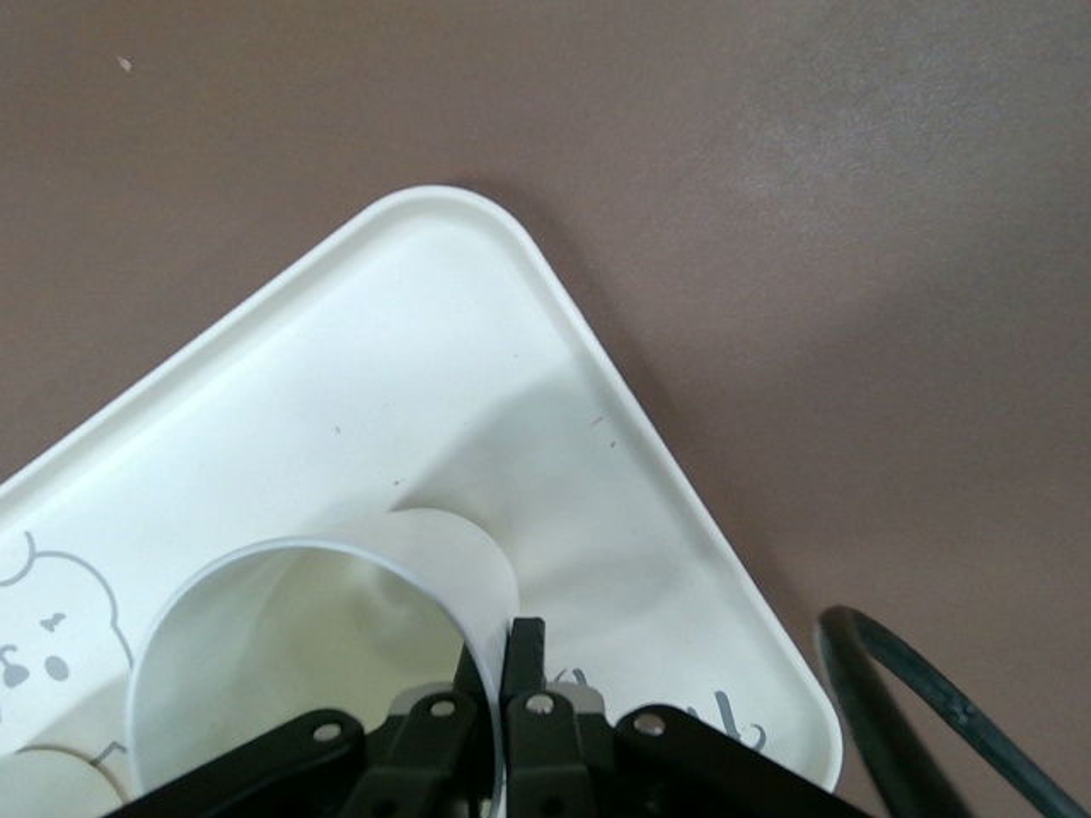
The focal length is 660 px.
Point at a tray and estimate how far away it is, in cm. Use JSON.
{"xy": [418, 365], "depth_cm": 19.8}
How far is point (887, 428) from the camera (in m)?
0.189
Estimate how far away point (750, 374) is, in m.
0.191
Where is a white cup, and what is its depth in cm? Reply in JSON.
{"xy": [346, 617], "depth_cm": 19.9}
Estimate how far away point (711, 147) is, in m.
0.183
